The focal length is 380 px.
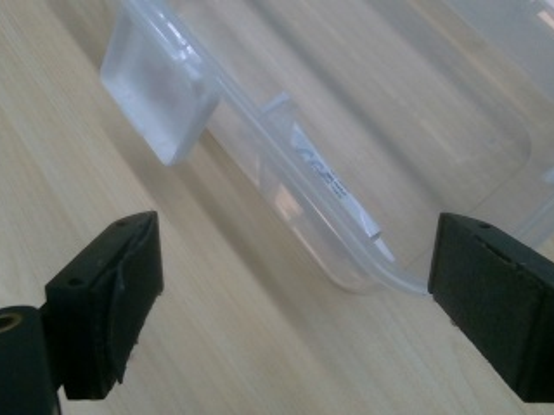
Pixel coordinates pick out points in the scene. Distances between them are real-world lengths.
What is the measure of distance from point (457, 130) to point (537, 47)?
0.096m

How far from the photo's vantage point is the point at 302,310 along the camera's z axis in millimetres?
225

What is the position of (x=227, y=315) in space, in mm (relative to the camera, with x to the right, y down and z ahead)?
(-29, 64, 222)

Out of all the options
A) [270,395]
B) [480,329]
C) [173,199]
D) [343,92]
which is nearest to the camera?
[480,329]

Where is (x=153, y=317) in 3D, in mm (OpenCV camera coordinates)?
(-73, 65, 219)

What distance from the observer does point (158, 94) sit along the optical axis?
0.609 ft

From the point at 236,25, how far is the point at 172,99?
0.414 feet

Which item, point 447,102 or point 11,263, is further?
point 447,102

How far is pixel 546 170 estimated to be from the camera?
256mm

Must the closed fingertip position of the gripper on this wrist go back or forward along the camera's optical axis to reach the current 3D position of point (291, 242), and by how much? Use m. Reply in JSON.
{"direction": "forward", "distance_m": 0.122}

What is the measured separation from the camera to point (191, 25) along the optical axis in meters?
0.271

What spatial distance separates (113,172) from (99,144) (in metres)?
0.023

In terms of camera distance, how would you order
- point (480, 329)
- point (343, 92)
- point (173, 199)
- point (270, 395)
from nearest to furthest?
1. point (480, 329)
2. point (270, 395)
3. point (173, 199)
4. point (343, 92)

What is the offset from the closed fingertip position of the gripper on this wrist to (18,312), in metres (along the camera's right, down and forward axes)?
(-0.049, 0.012, -0.049)

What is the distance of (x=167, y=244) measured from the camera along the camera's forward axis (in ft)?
0.756

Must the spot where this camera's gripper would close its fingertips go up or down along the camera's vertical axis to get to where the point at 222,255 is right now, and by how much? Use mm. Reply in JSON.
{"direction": "down", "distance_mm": 23}

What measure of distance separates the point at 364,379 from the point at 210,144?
0.565ft

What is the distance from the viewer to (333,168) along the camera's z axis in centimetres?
24.8

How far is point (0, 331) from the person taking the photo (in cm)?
5.9

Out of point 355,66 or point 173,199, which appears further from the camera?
point 355,66

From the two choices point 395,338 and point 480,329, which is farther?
point 395,338

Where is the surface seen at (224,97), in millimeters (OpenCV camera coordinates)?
(-22, -45, 154)

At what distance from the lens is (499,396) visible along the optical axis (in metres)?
0.220

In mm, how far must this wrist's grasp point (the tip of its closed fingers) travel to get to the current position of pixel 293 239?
123

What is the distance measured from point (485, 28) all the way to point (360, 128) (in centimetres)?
12.9

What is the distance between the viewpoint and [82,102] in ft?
0.827

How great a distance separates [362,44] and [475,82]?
8.4 cm
